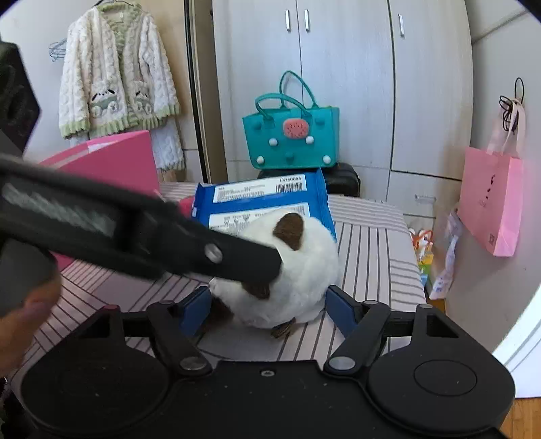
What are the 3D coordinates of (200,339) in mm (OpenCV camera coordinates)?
(-44, 69, 154)

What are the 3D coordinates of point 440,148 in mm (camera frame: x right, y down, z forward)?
(677, -341, 776)

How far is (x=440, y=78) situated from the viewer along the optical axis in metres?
0.633

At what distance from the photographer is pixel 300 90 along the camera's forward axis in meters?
0.835

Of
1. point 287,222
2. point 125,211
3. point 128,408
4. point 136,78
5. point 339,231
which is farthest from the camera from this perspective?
point 136,78

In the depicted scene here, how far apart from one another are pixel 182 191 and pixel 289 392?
383mm

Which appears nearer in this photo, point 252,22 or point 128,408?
point 128,408

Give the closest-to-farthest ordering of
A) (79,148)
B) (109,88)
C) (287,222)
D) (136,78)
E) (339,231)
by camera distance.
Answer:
1. (287,222)
2. (339,231)
3. (79,148)
4. (109,88)
5. (136,78)

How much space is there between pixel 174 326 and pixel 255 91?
0.999m

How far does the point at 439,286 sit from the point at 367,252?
0.943m

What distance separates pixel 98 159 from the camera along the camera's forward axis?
246 mm

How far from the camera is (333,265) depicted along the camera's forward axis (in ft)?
0.486

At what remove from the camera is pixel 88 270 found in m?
0.219

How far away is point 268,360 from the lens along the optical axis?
0.462 feet

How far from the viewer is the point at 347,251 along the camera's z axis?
0.765 ft

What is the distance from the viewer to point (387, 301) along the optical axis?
17.3 centimetres

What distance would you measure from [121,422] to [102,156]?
0.310 metres

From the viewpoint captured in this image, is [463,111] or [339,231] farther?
[463,111]

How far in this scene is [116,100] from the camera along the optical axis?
77.6cm

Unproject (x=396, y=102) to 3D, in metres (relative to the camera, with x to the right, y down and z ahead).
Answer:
(0.479, -0.491, 0.749)

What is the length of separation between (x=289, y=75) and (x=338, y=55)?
8.09 inches

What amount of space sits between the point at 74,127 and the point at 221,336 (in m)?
0.977

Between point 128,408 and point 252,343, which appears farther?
point 252,343
